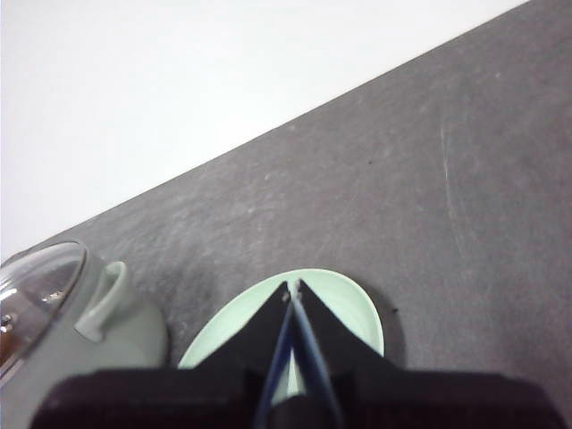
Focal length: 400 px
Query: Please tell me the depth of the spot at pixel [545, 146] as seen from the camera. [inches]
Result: ~15.4in
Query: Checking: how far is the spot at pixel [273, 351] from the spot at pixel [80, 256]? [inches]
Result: ~15.2in
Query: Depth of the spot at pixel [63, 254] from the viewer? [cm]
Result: ~44.7cm
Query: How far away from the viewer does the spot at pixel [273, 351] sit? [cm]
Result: ~8.6cm
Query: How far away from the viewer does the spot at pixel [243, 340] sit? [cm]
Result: ~9.0cm
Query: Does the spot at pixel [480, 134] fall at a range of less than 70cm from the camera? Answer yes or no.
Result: yes
